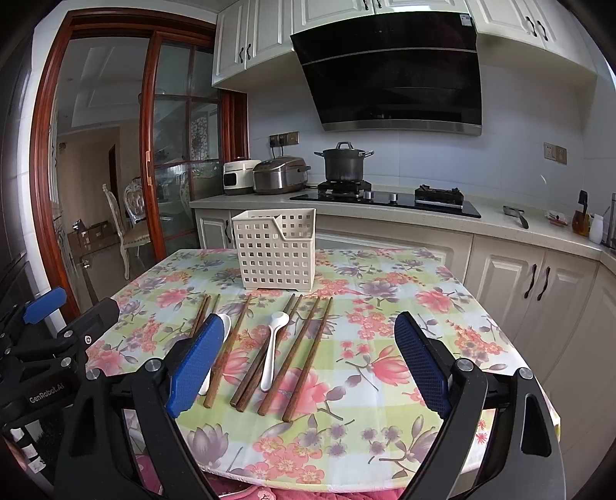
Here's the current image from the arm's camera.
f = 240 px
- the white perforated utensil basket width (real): 15 centimetres
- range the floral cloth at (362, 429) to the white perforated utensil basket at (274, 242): 33 centimetres
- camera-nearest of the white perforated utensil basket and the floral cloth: The floral cloth
